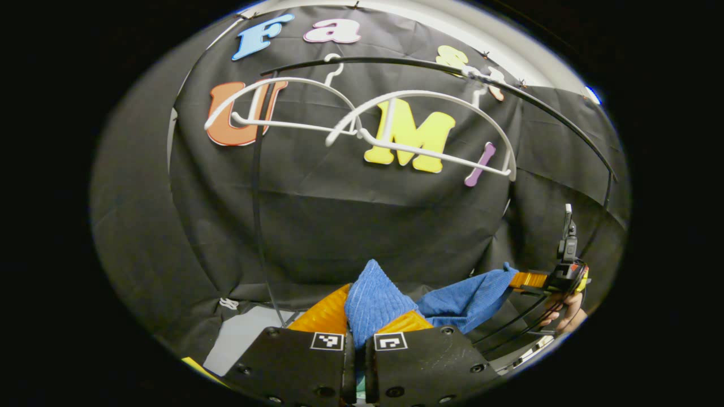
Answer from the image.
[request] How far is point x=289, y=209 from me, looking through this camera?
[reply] 602 mm
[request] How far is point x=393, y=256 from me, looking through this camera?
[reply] 843 mm
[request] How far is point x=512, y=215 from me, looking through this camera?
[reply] 778 mm
